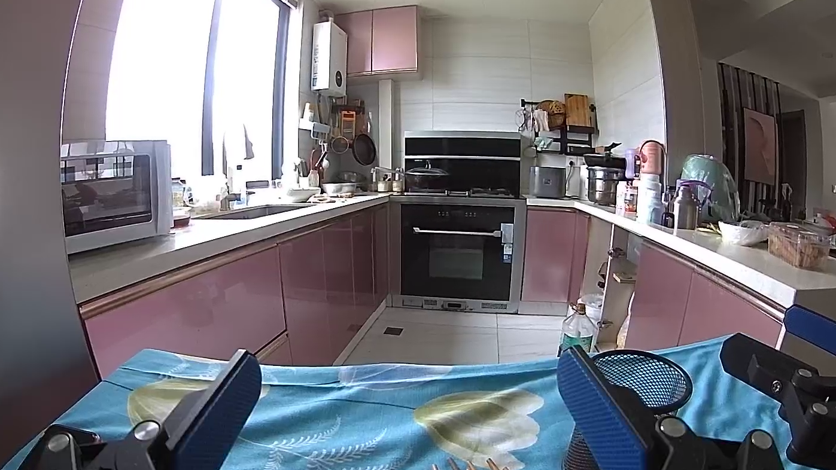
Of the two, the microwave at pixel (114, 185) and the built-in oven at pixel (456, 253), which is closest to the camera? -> the microwave
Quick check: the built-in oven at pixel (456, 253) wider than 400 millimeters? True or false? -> true
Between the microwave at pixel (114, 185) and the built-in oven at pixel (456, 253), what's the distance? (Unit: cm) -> 208.9 centimeters
